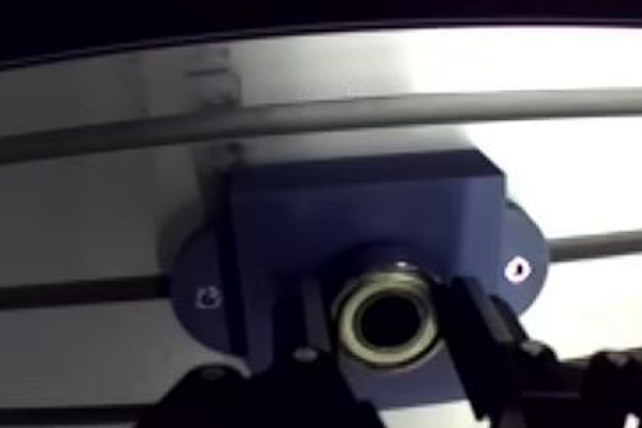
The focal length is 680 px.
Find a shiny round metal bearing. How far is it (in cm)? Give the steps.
Position in the image: (388, 331)
Edges: (338, 327), (434, 310)
Size in pixels = sqrt((434 - 338)^2 + (327 - 310)^2) = 97 px
Real size: about 2.6 cm
Distance from the camera = focal length * real size / size in pixels = 680 * 2.6 / 97 = 18.2 cm
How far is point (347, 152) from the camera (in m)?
0.196
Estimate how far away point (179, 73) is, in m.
0.186
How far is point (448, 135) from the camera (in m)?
0.195
